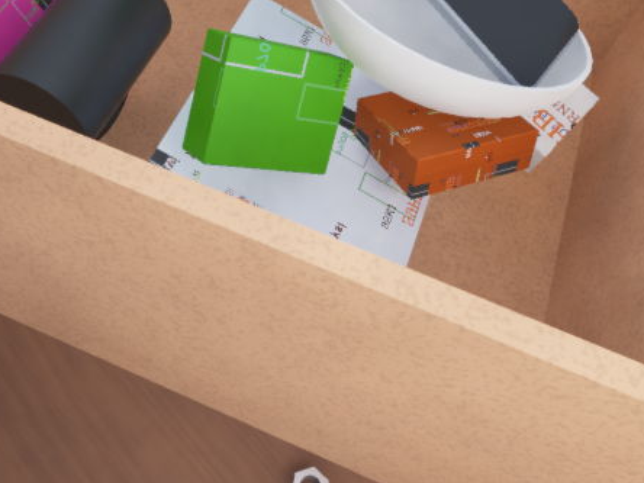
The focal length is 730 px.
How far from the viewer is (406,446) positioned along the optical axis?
0.372 m

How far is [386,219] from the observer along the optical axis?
445 millimetres

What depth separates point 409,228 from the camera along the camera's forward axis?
0.449 metres

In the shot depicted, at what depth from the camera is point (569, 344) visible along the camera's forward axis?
0.255 m

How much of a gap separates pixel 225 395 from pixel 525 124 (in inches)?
9.17

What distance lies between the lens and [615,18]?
575 mm

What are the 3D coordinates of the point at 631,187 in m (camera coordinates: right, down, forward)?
(0.182, -0.032, 0.437)

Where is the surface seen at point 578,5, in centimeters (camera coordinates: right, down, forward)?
(20.4, -18.9, 57.7)

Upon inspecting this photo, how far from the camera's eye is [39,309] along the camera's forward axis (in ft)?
1.352

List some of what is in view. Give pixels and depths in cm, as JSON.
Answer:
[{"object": "nut", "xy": [318, 480], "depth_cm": 42.9}]

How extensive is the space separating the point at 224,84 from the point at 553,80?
19.3cm

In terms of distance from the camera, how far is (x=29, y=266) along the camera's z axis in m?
0.359

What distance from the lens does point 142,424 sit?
0.434 metres
